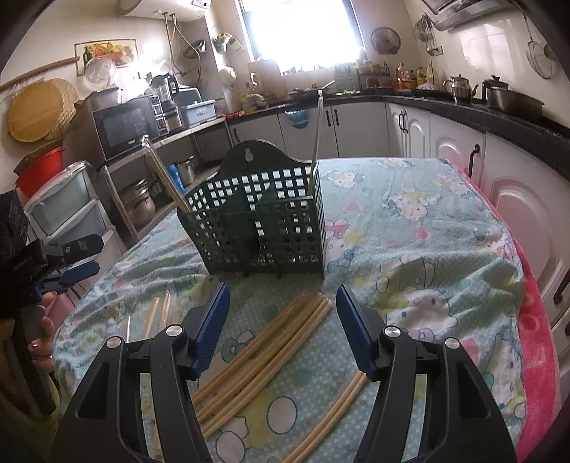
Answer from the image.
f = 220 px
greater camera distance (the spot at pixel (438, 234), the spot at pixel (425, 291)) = spot at pixel (438, 234)
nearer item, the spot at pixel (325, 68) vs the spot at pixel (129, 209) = spot at pixel (129, 209)
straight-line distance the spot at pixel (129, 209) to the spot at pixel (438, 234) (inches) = 44.0
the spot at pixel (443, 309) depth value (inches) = 6.8
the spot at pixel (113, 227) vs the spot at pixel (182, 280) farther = spot at pixel (113, 227)
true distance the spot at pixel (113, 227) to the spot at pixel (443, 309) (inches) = 44.3
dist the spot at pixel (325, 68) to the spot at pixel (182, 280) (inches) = 86.2
